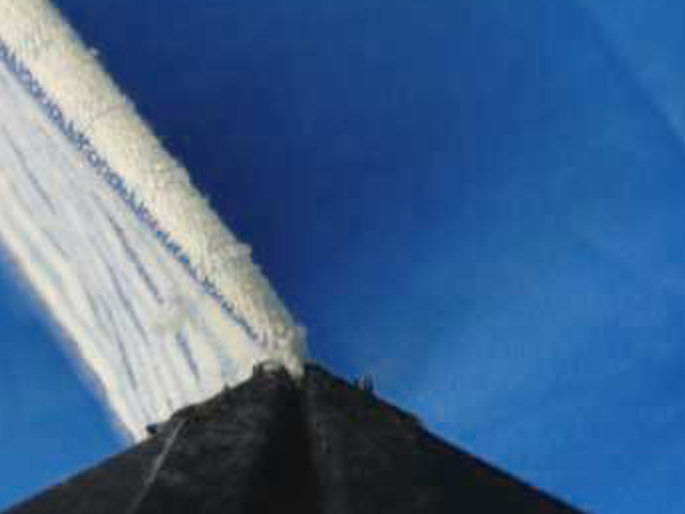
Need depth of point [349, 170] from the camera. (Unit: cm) It's 31.2 centimeters away.
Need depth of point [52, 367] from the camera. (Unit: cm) It's 30.5 centimeters away.
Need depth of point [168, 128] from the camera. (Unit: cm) It's 31.3 centimeters away.
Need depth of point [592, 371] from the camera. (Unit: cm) It's 30.7 centimeters away.
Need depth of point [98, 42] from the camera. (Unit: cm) It's 31.6 centimeters away.
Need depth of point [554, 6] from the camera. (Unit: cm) It's 31.8 centimeters away.
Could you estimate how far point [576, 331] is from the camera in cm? 30.8 centimeters or so.
